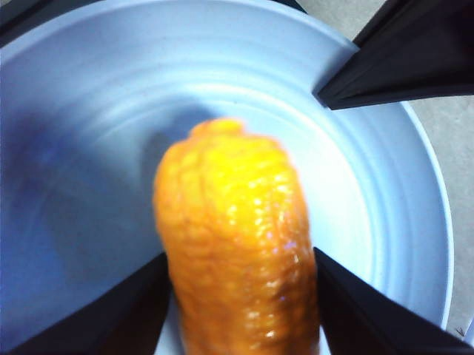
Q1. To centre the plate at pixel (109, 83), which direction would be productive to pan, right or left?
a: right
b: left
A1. b

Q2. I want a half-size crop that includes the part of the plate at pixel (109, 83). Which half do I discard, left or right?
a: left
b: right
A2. b

